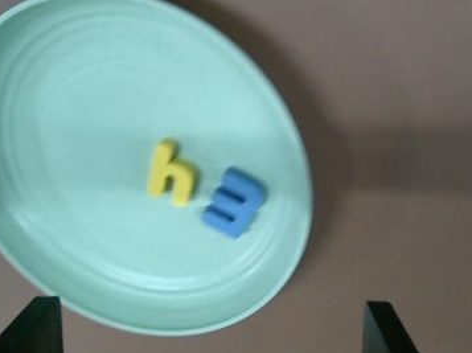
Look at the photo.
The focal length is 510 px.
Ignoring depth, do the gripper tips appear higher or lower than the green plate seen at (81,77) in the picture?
The gripper tips are lower in the picture.
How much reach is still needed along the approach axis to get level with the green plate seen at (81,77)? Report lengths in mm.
It's 116 mm.
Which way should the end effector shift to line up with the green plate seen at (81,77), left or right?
left
